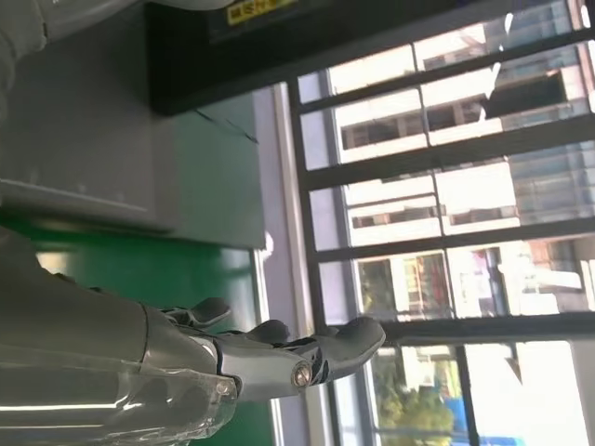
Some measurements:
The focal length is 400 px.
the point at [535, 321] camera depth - 6.7 ft
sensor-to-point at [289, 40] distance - 1.3 ft
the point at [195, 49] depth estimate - 1.4 ft
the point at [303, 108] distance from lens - 8.6 ft
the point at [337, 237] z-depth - 8.0 ft
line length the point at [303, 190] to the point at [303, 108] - 1.8 ft
